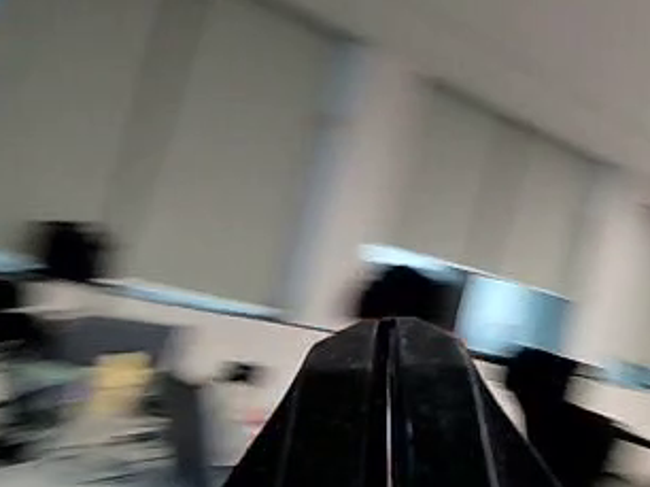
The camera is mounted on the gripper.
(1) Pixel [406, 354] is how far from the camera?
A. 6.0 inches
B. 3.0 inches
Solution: B. 3.0 inches
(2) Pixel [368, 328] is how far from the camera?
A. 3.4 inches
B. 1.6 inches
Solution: A. 3.4 inches
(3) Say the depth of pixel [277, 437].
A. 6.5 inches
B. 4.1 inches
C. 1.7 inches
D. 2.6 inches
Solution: D. 2.6 inches
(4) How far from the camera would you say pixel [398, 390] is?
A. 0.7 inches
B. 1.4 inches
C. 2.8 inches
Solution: C. 2.8 inches
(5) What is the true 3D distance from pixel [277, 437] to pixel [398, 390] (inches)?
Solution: 0.6 inches.
